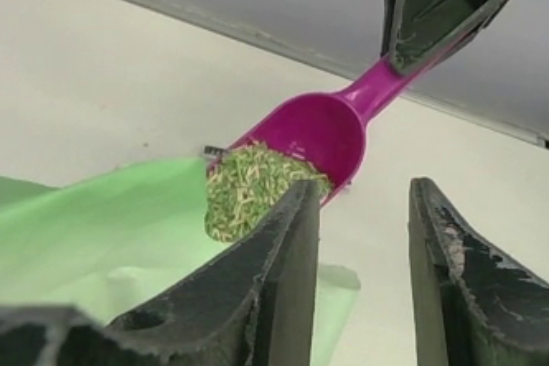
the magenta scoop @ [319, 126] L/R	left
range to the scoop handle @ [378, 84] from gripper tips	22 cm
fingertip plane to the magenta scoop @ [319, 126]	14 cm
